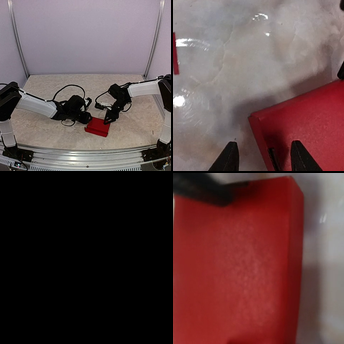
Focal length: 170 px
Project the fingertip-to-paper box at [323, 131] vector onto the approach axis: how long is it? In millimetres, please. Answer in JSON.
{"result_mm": 16}

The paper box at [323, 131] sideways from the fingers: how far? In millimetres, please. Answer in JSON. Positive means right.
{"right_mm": 44}

